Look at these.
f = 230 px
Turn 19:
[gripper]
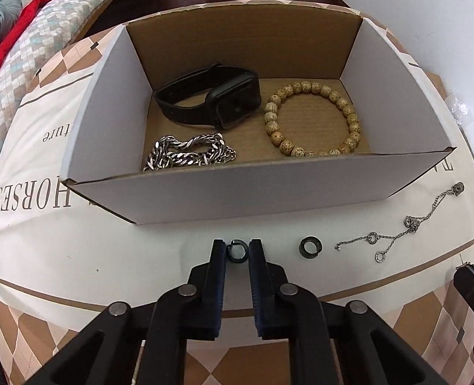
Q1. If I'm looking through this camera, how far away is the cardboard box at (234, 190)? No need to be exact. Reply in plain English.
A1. About 4 in from the camera.

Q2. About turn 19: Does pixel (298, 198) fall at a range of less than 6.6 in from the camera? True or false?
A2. true

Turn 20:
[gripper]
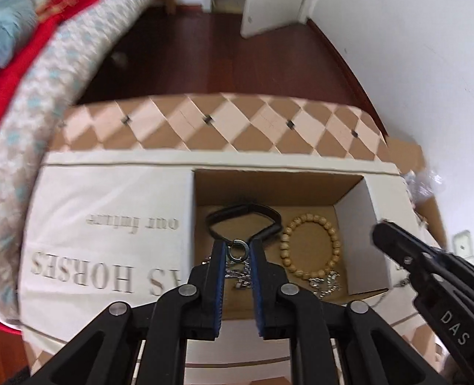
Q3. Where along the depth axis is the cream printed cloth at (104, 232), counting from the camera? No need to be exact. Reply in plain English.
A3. 9 in.

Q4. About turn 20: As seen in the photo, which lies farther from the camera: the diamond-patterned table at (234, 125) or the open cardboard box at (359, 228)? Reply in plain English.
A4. The diamond-patterned table is farther.

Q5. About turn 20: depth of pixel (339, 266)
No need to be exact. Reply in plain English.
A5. Close to 9 in.

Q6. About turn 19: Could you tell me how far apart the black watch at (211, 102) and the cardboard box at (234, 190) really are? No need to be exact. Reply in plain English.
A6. Roughly 3 in in a straight line.

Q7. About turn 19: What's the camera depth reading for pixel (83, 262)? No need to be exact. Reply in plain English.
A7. Around 5 in.

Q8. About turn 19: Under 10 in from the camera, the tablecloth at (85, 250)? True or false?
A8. true

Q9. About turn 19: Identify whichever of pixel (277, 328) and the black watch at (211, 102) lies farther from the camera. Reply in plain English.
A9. The black watch at (211, 102) is further.

